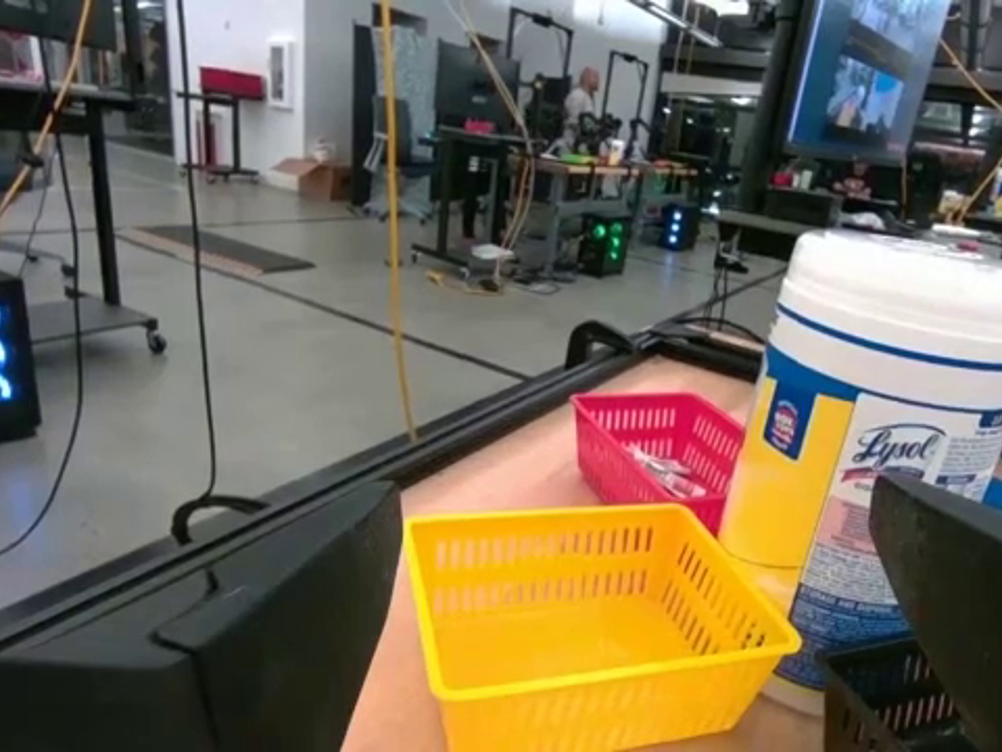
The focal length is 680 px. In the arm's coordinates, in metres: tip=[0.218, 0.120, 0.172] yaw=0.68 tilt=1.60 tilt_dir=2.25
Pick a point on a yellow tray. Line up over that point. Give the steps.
Yellow tray: pixel (602, 638)
Where the gripper would land: below the image
Error right in the image: about 0.030 m
Error up in the image: about 0.184 m
Image right, in the arm's axes = (cos(yaw), sin(yaw)) = (cos(0.68), sin(0.68)) = (0.778, 0.629)
Image up, in the arm's axes = (-sin(yaw), cos(yaw)) = (-0.629, 0.778)
Move = error right * image right + error up * image up = 0.030 * (0.778, 0.629) + 0.184 * (-0.629, 0.778) = (-0.092, 0.162) m
New position = tip + move = (0.218, 0.120) + (-0.092, 0.162) = (0.126, 0.282) m
Length of the move = sqrt((-0.092)^2 + 0.162^2) = 0.186 m
Lined up before moving (within 0.02 m)? 0.186 >= 0.02, so no
